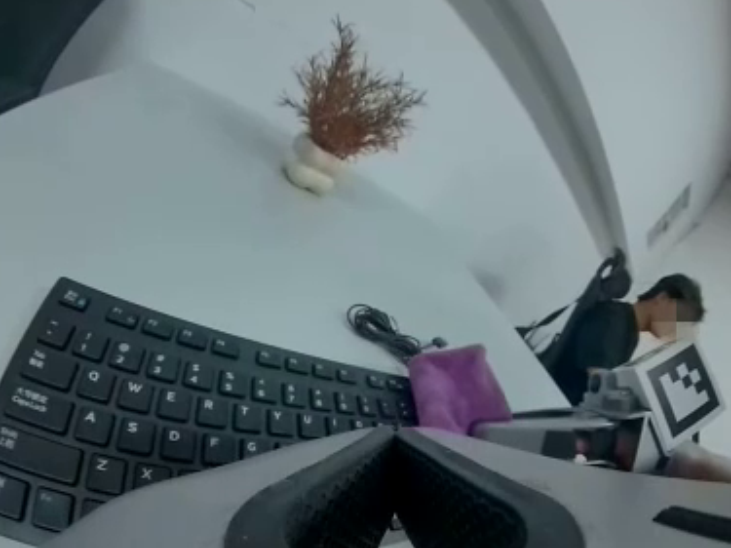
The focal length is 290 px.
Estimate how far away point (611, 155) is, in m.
1.101
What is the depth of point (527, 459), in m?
0.080
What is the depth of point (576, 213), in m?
1.552
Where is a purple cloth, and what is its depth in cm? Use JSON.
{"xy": [455, 389], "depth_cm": 24.3}
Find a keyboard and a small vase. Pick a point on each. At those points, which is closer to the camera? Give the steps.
Keyboard: pixel (153, 416), depth ~ 10.8 cm
Small vase: pixel (312, 170), depth ~ 48.5 cm
Depths: 10.8 < 48.5
Closer: keyboard
